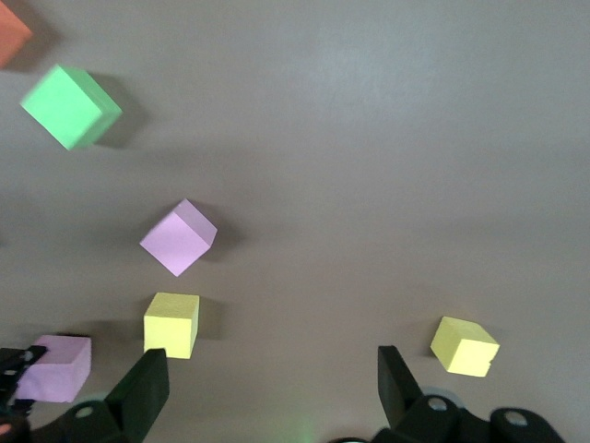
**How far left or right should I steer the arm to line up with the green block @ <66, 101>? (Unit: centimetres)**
left: 22.8 cm

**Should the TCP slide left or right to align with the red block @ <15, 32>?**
left

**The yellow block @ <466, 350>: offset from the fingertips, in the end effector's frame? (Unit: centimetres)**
right: 25.8 cm, then down: 16.3 cm, then forward: 32.8 cm

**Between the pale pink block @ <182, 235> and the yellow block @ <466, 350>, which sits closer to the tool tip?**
the pale pink block

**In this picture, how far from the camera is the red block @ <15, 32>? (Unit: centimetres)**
roughly 38.0 cm

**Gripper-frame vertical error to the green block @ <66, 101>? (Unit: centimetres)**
up: 16.1 cm

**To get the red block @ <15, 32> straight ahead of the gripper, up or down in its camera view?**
up

